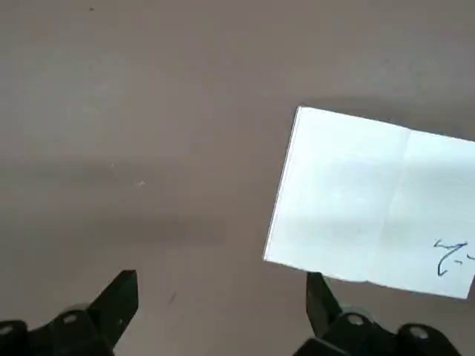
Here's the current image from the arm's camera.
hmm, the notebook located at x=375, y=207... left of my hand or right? right
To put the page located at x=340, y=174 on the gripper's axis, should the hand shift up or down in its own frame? up
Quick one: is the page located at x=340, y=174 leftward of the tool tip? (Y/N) N
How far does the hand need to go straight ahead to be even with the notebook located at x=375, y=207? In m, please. 0.223 m
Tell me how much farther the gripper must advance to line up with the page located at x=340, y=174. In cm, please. 22.2 cm
